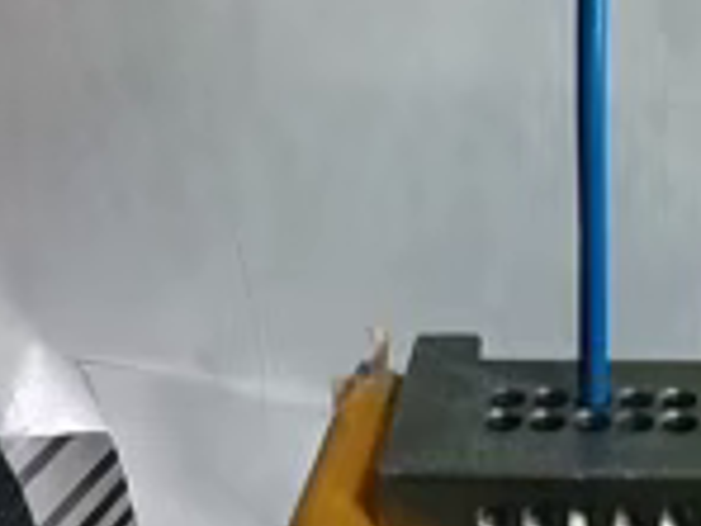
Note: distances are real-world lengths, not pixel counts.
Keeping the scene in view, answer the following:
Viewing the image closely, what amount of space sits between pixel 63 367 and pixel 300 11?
0.228 metres

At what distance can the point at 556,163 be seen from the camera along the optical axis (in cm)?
44.2

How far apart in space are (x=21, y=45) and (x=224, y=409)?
166mm

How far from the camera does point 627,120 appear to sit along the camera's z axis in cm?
41.9

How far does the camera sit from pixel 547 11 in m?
0.414

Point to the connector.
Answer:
(627, 447)

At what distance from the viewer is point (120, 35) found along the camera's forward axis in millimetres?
493

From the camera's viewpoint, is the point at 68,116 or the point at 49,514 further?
the point at 49,514

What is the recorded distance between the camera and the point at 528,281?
0.473 m

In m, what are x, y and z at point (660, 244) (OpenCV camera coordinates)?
(0.096, -0.006, 0.436)

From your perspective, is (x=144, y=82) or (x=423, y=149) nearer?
(x=423, y=149)

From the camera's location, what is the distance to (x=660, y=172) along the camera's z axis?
0.423 m

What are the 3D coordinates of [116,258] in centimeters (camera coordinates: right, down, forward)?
(-8.7, -0.2, 56.5)

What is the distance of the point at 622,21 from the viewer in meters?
0.403

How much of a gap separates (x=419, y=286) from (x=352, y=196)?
40 mm

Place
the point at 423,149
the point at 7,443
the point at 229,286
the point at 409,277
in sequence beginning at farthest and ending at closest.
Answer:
the point at 7,443
the point at 229,286
the point at 409,277
the point at 423,149

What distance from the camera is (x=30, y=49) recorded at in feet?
1.688

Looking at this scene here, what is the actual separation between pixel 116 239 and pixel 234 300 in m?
0.049
